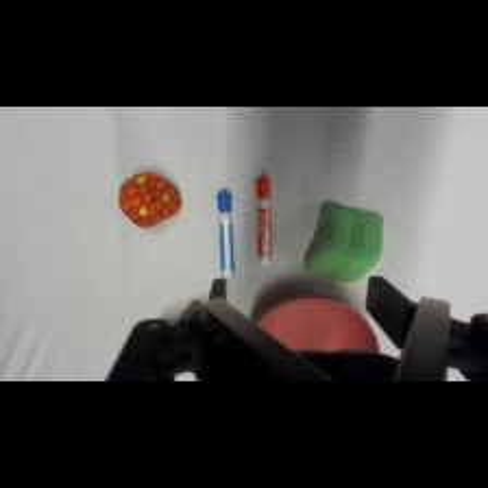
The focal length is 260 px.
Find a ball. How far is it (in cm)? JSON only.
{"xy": [149, 199], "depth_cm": 31.9}
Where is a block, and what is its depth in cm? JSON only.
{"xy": [345, 240], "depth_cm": 32.6}
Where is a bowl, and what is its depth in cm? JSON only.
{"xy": [316, 327], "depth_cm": 39.8}
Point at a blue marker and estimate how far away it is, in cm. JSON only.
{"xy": [225, 232], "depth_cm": 36.2}
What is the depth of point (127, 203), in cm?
31.8
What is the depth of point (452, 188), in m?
0.34
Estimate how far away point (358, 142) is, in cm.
33.7
